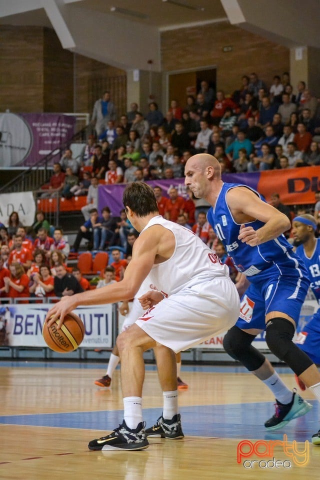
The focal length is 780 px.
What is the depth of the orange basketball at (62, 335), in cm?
500.0
